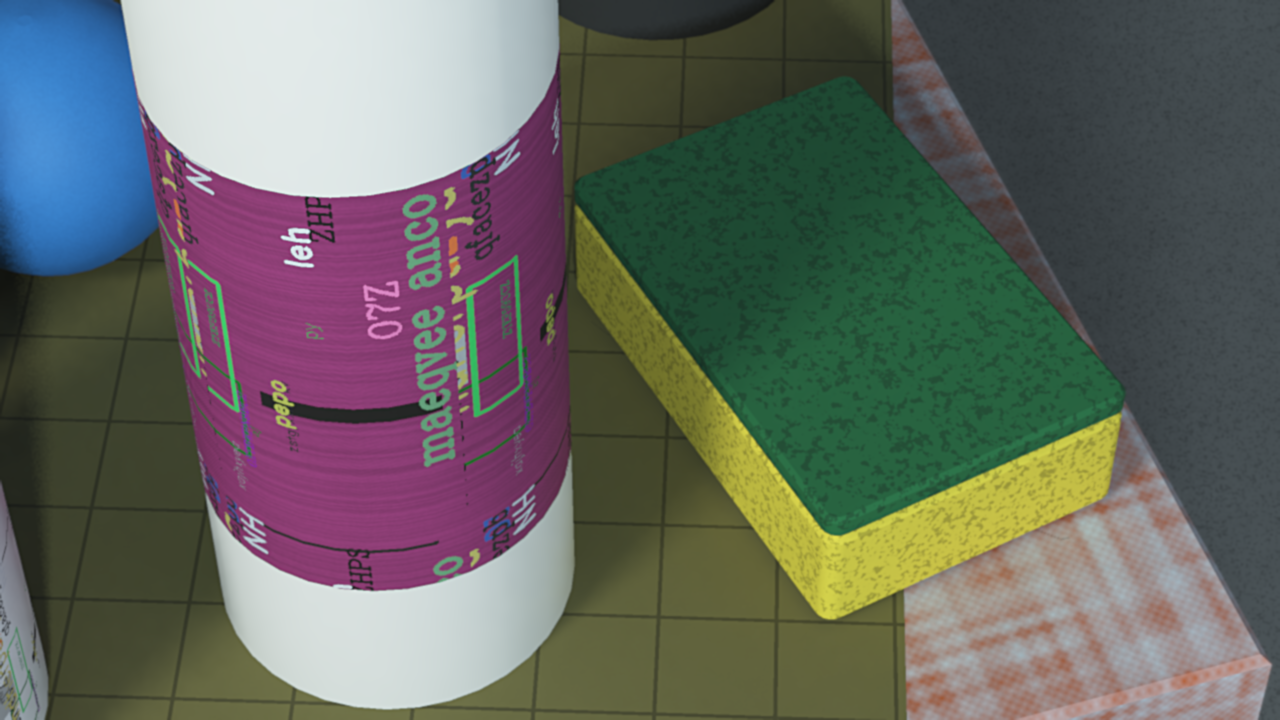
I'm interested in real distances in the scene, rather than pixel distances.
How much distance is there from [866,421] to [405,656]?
0.11 m

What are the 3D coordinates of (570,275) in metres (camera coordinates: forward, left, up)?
(0.715, 0.016, 0.020)

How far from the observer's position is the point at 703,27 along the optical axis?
0.77m

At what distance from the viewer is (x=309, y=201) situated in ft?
1.71

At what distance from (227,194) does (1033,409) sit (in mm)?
195

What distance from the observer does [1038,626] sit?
0.65 metres

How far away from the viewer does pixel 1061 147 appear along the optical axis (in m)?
1.64

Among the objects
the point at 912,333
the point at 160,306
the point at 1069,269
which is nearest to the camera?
the point at 912,333

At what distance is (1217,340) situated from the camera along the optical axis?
1.55 metres

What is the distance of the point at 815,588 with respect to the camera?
0.64 meters

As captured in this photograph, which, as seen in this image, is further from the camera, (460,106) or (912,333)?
(912,333)

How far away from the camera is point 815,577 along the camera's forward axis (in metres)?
0.64

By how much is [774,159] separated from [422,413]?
154 mm

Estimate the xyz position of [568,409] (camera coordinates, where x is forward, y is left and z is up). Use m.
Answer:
(0.615, 0.014, -0.010)

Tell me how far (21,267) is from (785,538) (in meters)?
0.19

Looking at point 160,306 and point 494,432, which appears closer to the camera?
point 494,432

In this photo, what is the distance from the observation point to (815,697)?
0.63 m

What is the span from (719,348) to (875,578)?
59mm

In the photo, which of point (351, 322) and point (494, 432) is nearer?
point (351, 322)

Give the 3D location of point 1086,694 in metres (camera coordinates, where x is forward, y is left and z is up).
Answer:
(0.635, -0.093, -0.070)

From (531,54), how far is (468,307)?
5.2cm

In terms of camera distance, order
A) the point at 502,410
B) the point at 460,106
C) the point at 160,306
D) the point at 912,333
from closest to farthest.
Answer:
the point at 460,106 < the point at 502,410 < the point at 912,333 < the point at 160,306

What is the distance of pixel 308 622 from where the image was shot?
61.5 centimetres
